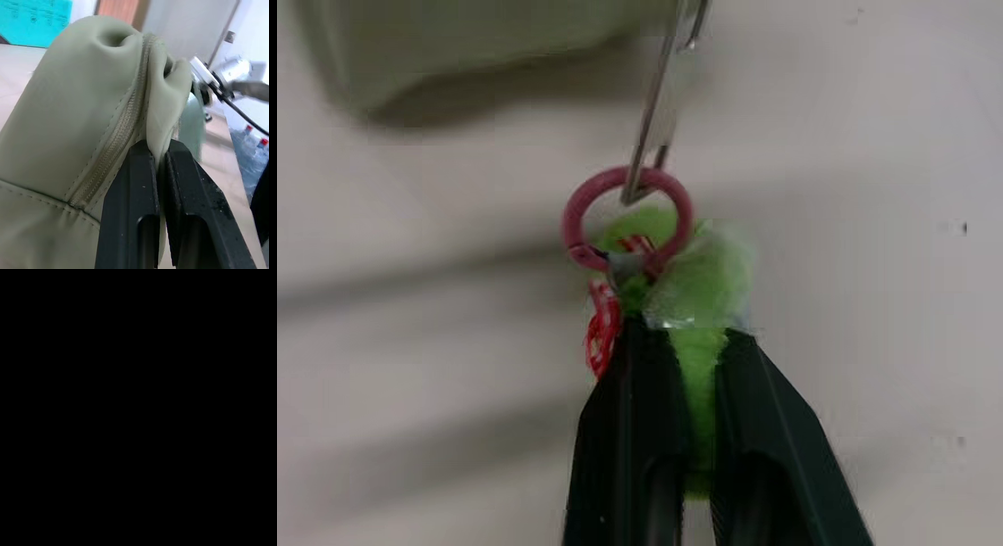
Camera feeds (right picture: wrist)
<question>Where along the depth axis is the fuzzy lime-green plush keychain at 702,290, counting from the camera in cm? Digits only.</question>
<answer>8.5</answer>
<question>Where along the depth axis is the point at 696,411, counting from the camera in cm? Digits only.</question>
<answer>7.1</answer>
<question>Where along the depth axis is the point at 747,369, counting from the camera in cm? Digits only.</question>
<answer>7.2</answer>
<question>Where along the depth axis is the point at 803,439, counting from the camera in cm? Digits only.</question>
<answer>6.3</answer>
<question>Where along the depth axis is the point at 729,339, counting from the camera in cm? Digits only.</question>
<answer>7.8</answer>
<question>Where along the depth axis is the point at 642,182, counting from the camera in cm? Digits only.</question>
<answer>9.5</answer>
<question>how far away is the point at 696,239 from the camera in this shot
In cm, please. Digits only.</question>
<answer>9.6</answer>
